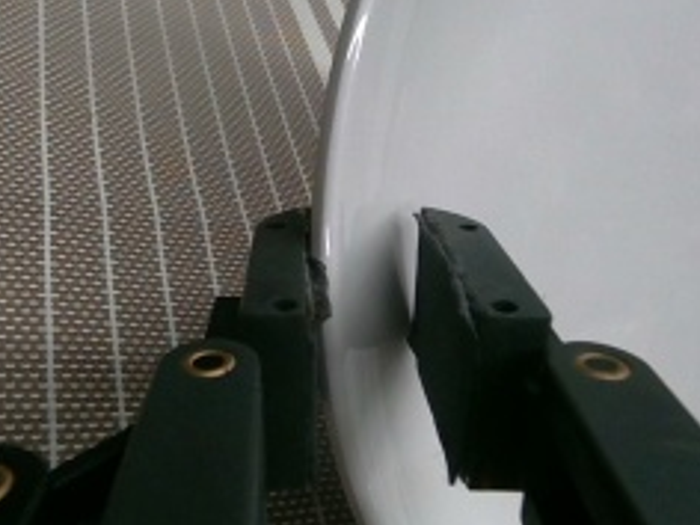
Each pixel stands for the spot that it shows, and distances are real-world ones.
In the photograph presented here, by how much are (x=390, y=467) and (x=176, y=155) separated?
0.486 ft

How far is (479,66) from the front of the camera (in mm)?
132

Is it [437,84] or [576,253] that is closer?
[437,84]

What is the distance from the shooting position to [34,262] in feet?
0.495

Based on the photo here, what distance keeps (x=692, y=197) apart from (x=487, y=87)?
0.100 meters

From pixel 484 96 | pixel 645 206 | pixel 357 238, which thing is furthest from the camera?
pixel 645 206

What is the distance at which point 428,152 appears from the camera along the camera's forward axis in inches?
4.85

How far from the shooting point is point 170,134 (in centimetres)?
22.5

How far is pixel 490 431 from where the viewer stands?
0.258 feet

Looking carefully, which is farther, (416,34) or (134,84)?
(134,84)

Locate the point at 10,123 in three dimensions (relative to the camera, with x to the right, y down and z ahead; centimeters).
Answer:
(-9.3, -3.8, 16.8)

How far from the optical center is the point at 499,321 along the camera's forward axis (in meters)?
0.075

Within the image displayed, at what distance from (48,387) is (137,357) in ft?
0.084

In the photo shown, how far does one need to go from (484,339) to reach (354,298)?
0.029m

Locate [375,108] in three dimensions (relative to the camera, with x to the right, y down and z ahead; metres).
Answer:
(0.004, -0.024, 0.098)

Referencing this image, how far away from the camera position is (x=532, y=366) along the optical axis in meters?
0.076

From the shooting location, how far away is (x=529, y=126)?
6.12 inches

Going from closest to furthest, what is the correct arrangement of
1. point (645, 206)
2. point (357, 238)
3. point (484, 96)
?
point (357, 238) < point (484, 96) < point (645, 206)

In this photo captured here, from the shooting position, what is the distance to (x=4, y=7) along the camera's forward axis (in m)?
0.191

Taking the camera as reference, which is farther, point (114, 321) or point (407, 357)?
point (114, 321)

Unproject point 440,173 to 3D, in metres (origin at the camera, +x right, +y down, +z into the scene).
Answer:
(0.018, -0.018, 0.130)

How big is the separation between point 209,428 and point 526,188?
0.121 m

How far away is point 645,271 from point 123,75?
7.24 inches
